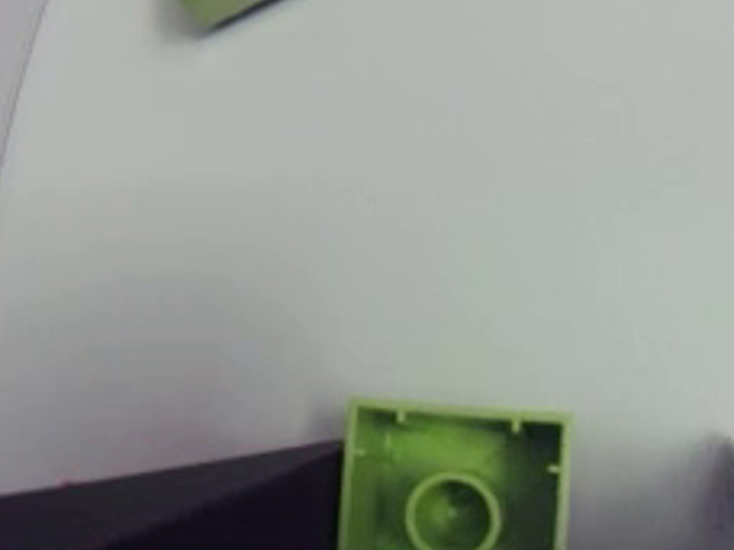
- Find the distance between the green brick near (x=452, y=516) and the camera. Use a full sentence.
- Looking through the camera, the green brick near (x=452, y=516) is about 0.104 meters away.
- Range to pixel (x=455, y=229)? Tell me briefly.
- Measured from the camera, pixel (x=455, y=229) is 0.130 meters away.
- Quick one: depth of pixel (x=548, y=197)? Tell me briefly.
- The range from the camera to pixel (x=548, y=197) is 0.126 meters.
- Estimate the camera's range to pixel (x=590, y=127). Use a full sentence.
- By my estimate, pixel (x=590, y=127) is 0.128 meters from the camera.
- What's the length of the vector from pixel (x=133, y=178) to the green brick near (x=452, y=516)? Use a full sentence.
- A straight line from pixel (x=133, y=178) to the green brick near (x=452, y=516) would be 0.097 meters long.
- Tell me which of pixel (x=133, y=178) and pixel (x=613, y=535) sits nearer to the lens. Use a full sentence.
- In this photo, of pixel (x=133, y=178) and pixel (x=613, y=535), the one closer to the camera is pixel (x=613, y=535).
- Is pixel (x=243, y=69) or is pixel (x=622, y=72) the farther one from the camera? Use a full sentence.
- Comparing pixel (x=243, y=69) with pixel (x=622, y=72), the object at greater depth is pixel (x=243, y=69).
